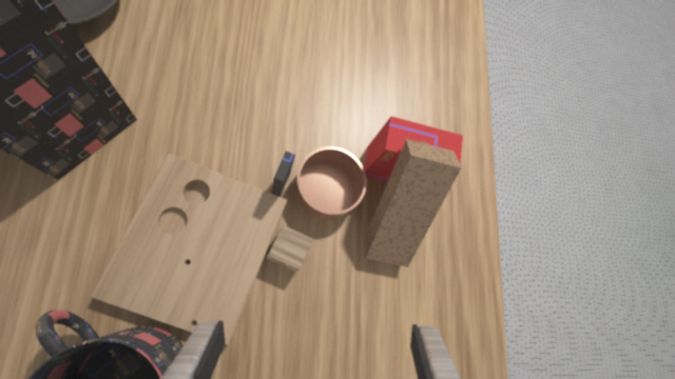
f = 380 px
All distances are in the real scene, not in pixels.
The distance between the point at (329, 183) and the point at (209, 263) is 5.5 inches.
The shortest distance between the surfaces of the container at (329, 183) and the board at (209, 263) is 0.4 inches.
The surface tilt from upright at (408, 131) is 90 degrees.
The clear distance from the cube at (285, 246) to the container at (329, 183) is 1.0 inches.
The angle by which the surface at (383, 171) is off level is 90 degrees.
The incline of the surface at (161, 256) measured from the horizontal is 0 degrees.
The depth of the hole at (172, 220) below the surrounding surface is 0.3 inches.
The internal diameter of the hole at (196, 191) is 0.9 inches.
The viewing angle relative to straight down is 19 degrees.
